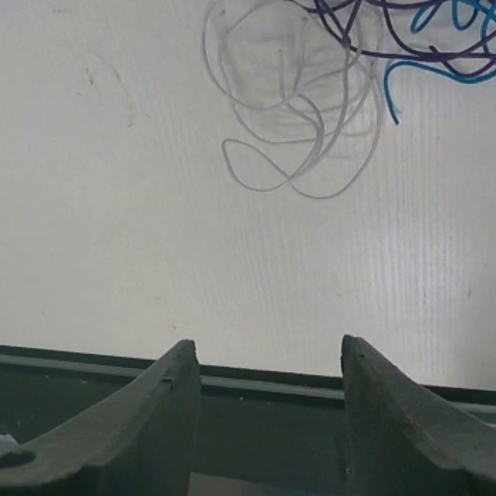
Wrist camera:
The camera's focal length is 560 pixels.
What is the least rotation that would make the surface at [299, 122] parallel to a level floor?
1 degree.
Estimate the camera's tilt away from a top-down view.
41 degrees.
